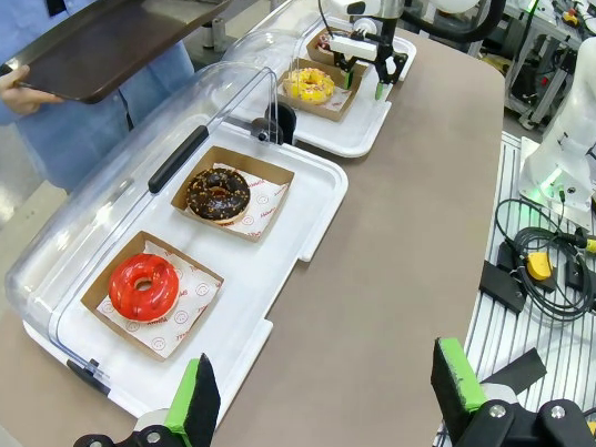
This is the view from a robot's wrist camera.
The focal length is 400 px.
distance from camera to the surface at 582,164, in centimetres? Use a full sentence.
Measured from the camera, the surface at 582,164 is 79.0cm away.
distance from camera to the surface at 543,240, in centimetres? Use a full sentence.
Measured from the camera, the surface at 543,240 is 79.9cm away.
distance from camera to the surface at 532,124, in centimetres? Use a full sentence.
Measured from the camera, the surface at 532,124 is 220.3cm away.
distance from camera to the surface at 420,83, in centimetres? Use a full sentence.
Measured from the camera, the surface at 420,83 is 83.2cm away.
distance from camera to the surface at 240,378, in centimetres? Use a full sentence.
Measured from the camera, the surface at 240,378 is 43.5cm away.
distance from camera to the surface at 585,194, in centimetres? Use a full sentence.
Measured from the camera, the surface at 585,194 is 83.1cm away.
